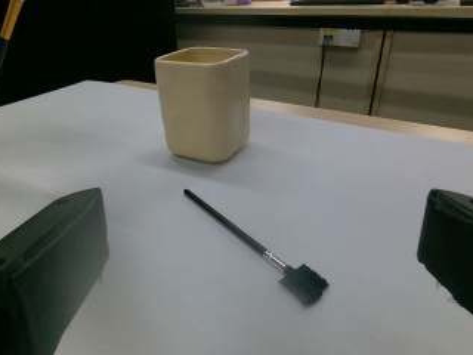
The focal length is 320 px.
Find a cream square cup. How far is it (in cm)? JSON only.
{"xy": [201, 73], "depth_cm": 30.2}
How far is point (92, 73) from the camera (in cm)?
122.2
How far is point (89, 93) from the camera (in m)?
0.62
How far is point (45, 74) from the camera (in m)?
1.09
